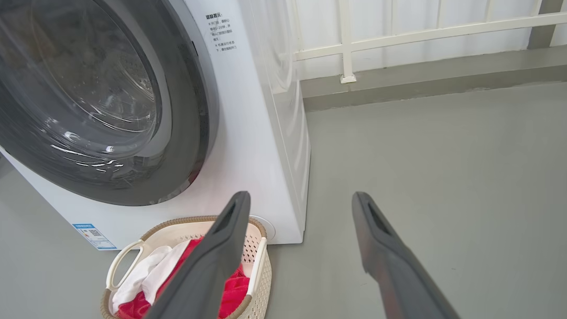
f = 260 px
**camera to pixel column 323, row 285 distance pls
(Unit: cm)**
roughly 53.2 cm

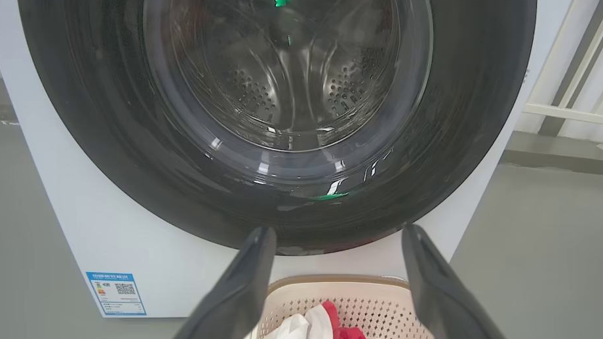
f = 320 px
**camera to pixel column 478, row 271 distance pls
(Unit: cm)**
roughly 75.7 cm

